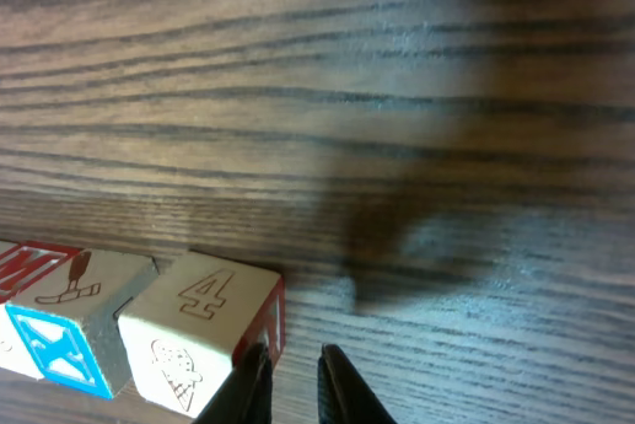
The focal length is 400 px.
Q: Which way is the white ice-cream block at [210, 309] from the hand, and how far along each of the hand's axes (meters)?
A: Left 0.019 m / up 0.012 m / forward 0.006 m.
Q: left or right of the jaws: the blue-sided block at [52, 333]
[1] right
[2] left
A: [2] left
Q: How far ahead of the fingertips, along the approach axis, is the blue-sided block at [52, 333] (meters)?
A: 0.012 m.
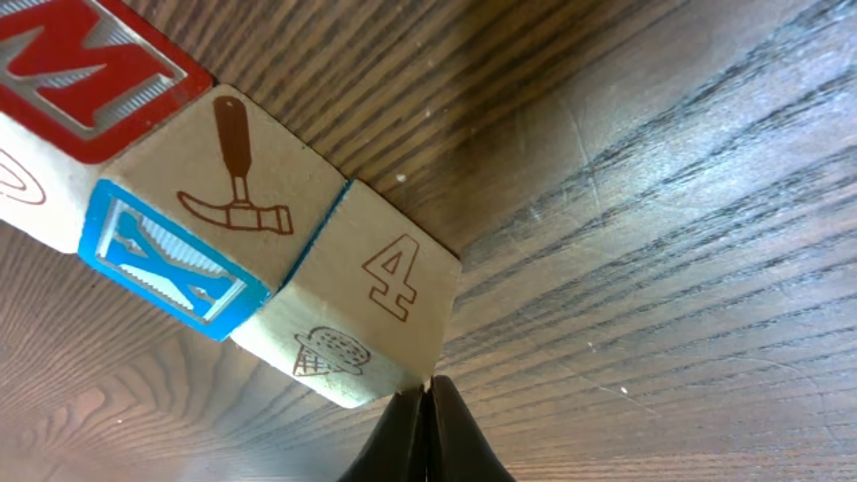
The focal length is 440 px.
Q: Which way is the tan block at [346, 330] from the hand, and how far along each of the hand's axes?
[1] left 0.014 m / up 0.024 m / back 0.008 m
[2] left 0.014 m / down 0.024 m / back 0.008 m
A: [1] left 0.014 m / up 0.024 m / back 0.008 m
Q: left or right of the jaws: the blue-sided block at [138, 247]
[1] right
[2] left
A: [2] left
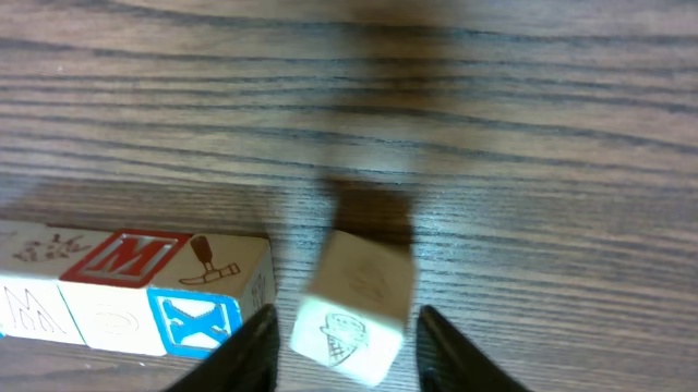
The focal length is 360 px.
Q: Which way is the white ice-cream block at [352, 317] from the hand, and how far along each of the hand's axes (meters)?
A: Right 0.002 m / up 0.002 m / forward 0.000 m.
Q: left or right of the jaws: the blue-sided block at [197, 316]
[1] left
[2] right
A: [1] left
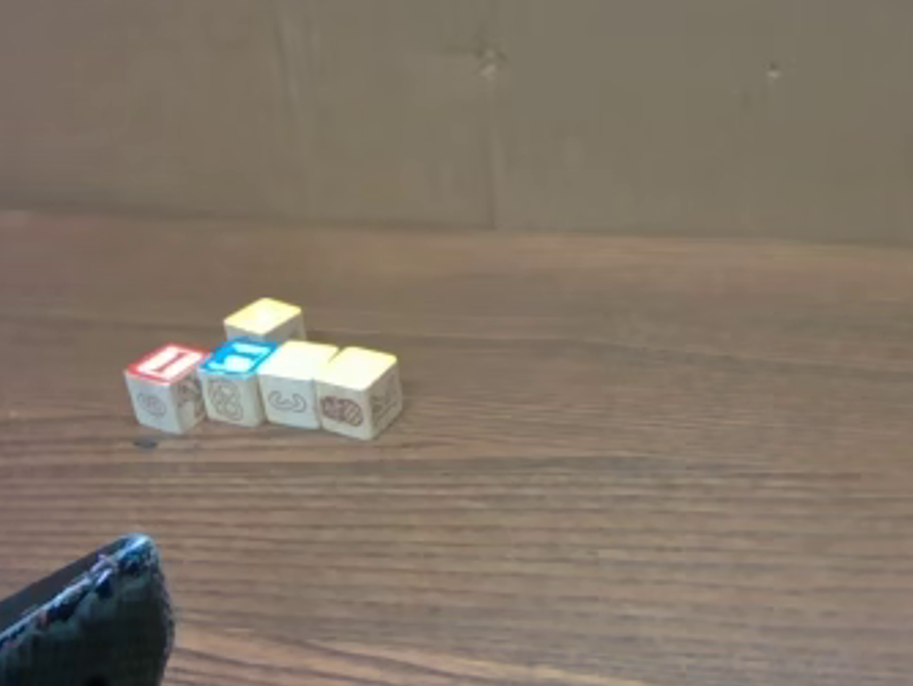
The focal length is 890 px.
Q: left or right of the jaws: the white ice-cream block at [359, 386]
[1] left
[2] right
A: [1] left
